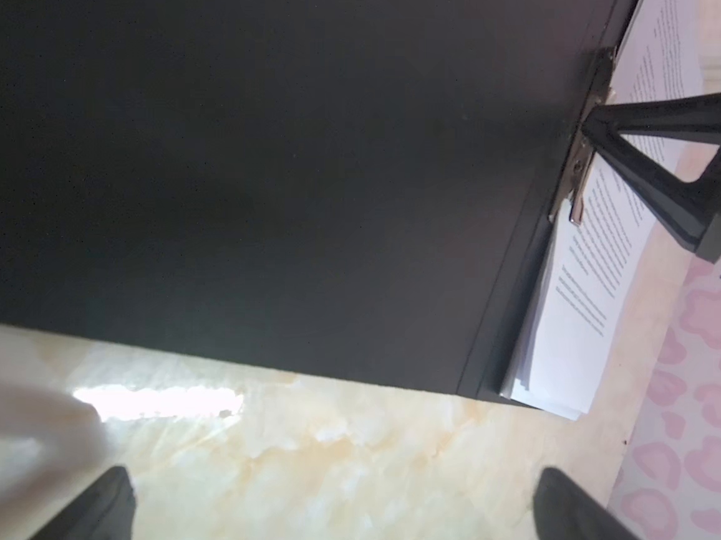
the surface at x=170, y=121 depth (from camera):
0.088 meters
the surface at x=658, y=174 camera depth:
0.209 meters
the surface at x=361, y=499 camera depth:
0.184 meters
the surface at x=190, y=458 distance to camera:
0.116 meters
the surface at x=487, y=158 to the surface at x=57, y=463 dist:
0.175 meters
